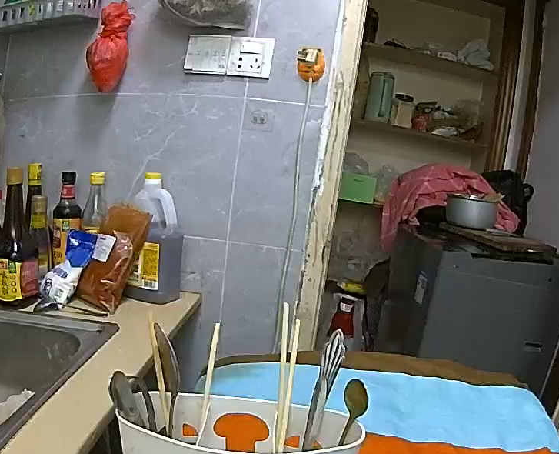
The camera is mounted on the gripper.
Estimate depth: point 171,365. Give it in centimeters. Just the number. 35.7
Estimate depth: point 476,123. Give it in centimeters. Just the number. 219.3
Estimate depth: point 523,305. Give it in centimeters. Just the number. 133.4
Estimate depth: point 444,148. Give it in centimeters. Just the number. 223.6
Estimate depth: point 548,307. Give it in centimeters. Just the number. 133.7
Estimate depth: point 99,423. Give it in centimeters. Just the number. 48.9
